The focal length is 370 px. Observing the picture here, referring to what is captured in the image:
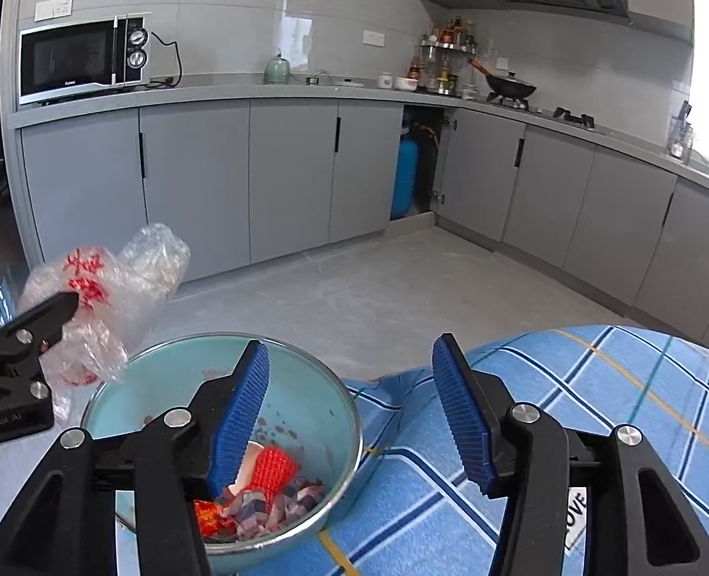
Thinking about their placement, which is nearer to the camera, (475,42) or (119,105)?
(119,105)

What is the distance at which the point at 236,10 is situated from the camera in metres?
1.357

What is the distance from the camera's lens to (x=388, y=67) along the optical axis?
6.910 feet

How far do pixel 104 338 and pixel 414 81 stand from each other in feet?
7.396

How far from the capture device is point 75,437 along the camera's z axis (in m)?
0.064

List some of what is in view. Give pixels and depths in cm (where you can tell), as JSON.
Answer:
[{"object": "crumpled checked cloth", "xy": [271, 513]}, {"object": "microwave", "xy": [83, 57], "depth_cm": 77.8}, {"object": "pale blue bowl", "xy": [158, 375], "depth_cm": 32.9}, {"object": "blue checked tablecloth", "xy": [696, 469]}]

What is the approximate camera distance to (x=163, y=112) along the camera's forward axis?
0.962 m

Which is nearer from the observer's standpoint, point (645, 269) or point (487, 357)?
point (487, 357)

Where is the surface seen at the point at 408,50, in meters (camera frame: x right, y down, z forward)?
(0.371, -1.582, 2.127)

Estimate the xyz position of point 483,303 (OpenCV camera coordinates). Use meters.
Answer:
(0.561, 0.074, 1.564)

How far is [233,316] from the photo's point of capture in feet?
4.340

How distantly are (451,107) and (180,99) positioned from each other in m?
1.493

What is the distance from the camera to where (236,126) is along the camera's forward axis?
1.156 meters

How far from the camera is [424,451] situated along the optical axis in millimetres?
235

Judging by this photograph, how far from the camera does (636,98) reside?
147.8cm

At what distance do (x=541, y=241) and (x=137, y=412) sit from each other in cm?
190.0

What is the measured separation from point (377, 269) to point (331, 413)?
4.721ft

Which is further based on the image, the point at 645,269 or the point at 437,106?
the point at 437,106
